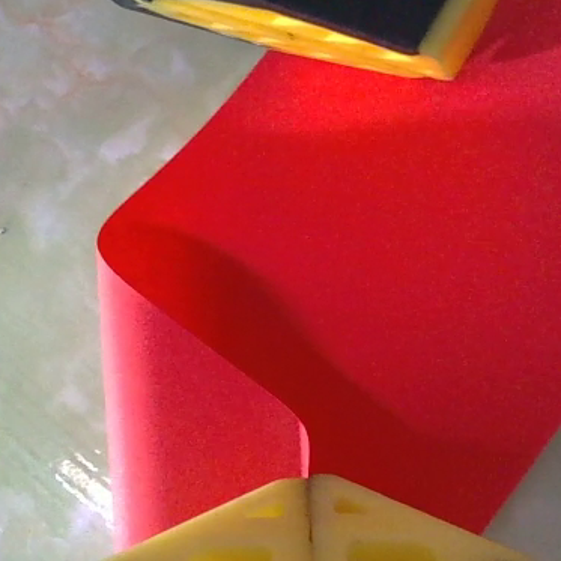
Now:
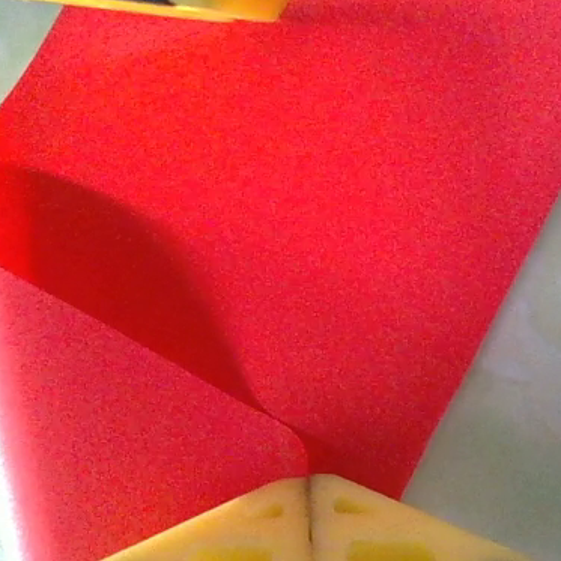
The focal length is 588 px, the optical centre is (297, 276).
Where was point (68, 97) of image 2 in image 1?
[246, 119]
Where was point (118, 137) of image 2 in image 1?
[286, 155]
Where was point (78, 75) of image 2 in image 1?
[257, 103]
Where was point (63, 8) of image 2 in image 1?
[250, 49]
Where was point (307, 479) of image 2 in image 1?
on the gripper
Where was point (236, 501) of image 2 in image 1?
on the gripper
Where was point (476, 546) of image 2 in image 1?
on the gripper
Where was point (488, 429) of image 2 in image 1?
out of view
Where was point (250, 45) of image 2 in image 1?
[408, 93]
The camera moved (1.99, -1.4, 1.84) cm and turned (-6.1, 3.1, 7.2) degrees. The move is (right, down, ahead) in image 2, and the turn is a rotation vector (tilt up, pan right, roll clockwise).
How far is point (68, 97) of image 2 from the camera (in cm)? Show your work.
Same point in image 1: (246, 119)
Lens distortion: small
Without the rotation = (246, 119) rotated by (6.1, -3.1, -7.2) degrees = (187, 59)
Shift in x = 187 - 68 = 119 px
Pixels from centre = 187 - 297 = -110 px
Depth = (focal length · move right - pixels from centre · move ahead) / shift = (588 · 1.99 - (-110) · 1.84) / 119 = (1170.12 - (-202.4)) / 119 = 1372.52 / 119 = 11.5 cm
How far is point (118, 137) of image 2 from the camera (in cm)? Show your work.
Same point in image 1: (286, 155)
Lens distortion: small
Without the rotation = (286, 155) rotated by (6.1, -3.1, -7.2) degrees = (234, 92)
Shift in x = 234 - 118 = 116 px
Pixels from centre = 234 - 297 = -63 px
Depth = (focal length · move right - pixels from centre · move ahead) / shift = (588 · 1.99 - (-63) · 1.84) / 116 = (1170.12 - (-115.92)) / 116 = 1286.04 / 116 = 11.1 cm
